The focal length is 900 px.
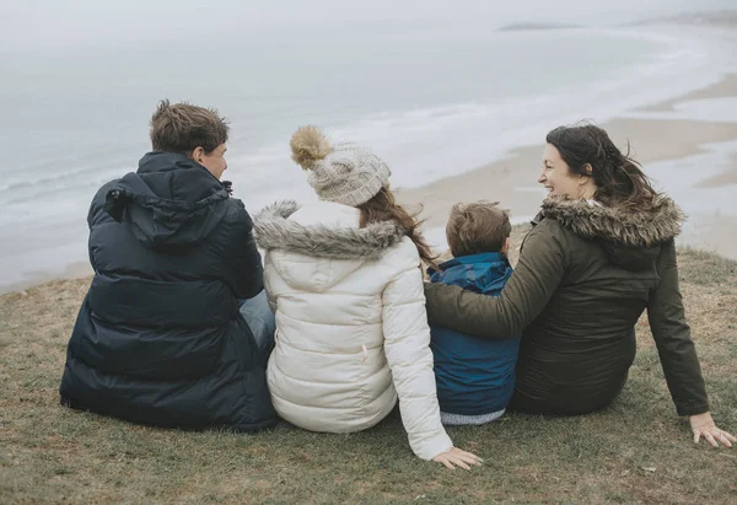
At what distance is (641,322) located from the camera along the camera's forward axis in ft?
19.4

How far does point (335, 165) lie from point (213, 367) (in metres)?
1.00

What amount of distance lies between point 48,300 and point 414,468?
4557 mm

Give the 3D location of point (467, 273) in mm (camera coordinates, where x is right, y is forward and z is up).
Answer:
(415, 3771, -88)

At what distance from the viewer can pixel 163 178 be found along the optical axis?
3.58 metres

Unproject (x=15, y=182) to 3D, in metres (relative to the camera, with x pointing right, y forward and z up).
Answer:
(-5.73, 14.59, 1.14)

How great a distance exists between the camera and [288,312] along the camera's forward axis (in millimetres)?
3684

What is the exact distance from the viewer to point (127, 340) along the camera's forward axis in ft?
12.0

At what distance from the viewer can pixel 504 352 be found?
3830 mm

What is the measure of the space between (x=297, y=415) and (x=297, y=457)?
21cm

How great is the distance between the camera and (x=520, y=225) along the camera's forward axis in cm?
904

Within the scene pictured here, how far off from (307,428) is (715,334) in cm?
288

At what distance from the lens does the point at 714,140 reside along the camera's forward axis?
14.5 meters

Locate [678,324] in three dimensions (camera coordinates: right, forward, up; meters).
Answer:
(1.33, 3.85, -0.31)

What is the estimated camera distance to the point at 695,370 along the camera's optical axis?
3.85 meters

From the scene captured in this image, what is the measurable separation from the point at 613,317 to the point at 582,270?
28 centimetres

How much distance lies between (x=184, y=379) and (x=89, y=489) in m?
0.70

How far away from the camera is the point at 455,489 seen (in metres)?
3.37
